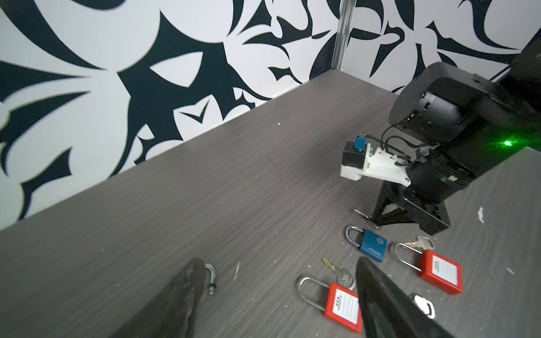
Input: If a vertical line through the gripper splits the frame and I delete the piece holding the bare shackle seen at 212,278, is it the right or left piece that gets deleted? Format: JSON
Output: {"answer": "left"}
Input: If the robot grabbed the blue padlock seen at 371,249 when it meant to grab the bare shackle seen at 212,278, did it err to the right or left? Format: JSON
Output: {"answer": "right"}
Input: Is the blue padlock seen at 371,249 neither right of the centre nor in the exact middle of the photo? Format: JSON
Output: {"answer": "no"}
